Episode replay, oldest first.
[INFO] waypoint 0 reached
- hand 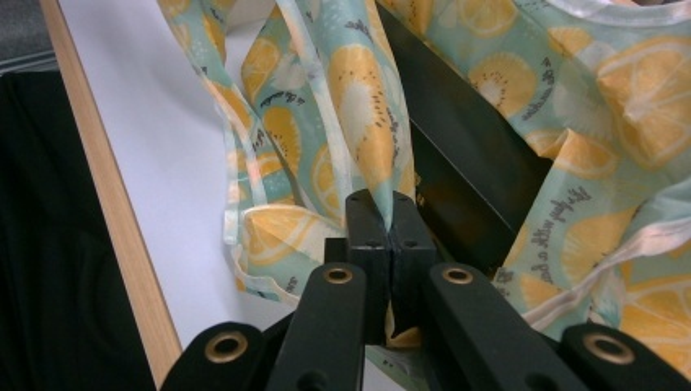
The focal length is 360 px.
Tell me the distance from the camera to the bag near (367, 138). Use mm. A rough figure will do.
The bag near (367, 138) sits 97 mm from the camera.

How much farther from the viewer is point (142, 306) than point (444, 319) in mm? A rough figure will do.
In this image, point (142, 306) is behind point (444, 319) by roughly 115 mm.

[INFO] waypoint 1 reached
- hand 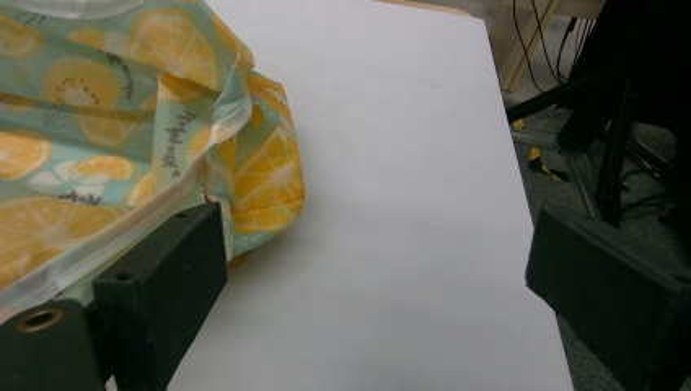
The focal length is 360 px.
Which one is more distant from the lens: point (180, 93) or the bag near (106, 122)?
Measured from the camera, the farther of point (180, 93) and the bag near (106, 122) is the bag near (106, 122).

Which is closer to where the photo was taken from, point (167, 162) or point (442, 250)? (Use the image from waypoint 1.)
Of point (167, 162) and point (442, 250), nearest the camera position is point (167, 162).

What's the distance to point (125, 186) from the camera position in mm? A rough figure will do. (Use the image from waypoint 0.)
Along the camera's viewing axis, point (125, 186) is 204 mm out.

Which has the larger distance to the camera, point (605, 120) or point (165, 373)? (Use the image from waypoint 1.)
Of point (605, 120) and point (165, 373), the more distant from the viewpoint is point (605, 120).

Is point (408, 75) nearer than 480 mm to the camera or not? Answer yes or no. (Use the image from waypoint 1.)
Yes.

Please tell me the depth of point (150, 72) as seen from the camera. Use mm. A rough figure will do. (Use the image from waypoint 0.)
Along the camera's viewing axis, point (150, 72) is 252 mm out.

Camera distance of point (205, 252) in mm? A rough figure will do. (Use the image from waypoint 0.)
From the lens, point (205, 252) is about 187 mm away.

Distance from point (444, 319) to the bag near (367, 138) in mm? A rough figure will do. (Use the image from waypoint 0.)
From the bag near (367, 138) to point (444, 319) it is 52 mm.

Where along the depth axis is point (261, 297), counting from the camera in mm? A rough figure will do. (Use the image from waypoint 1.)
Along the camera's viewing axis, point (261, 297) is 161 mm out.

